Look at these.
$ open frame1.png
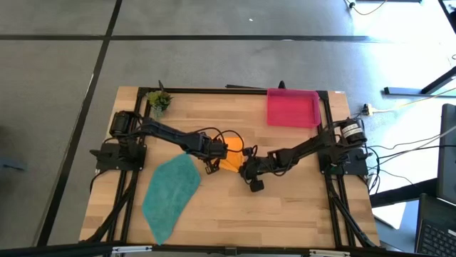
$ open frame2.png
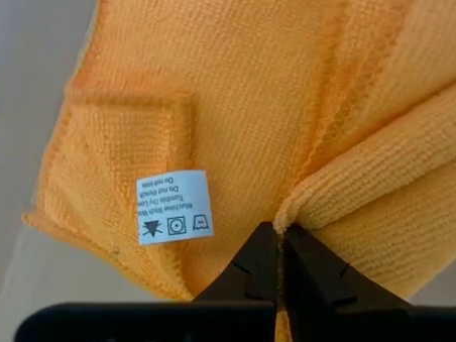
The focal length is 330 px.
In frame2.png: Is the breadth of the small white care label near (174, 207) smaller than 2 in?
Yes

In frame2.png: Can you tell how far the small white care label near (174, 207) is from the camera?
4.2 in

